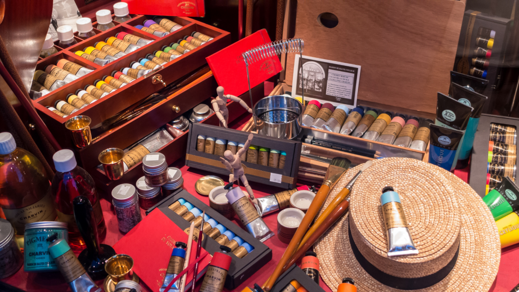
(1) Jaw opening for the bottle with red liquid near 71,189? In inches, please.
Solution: 2.7
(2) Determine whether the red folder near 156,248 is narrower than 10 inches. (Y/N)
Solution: Y.
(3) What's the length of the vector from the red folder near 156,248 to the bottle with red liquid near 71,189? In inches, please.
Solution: 6.6
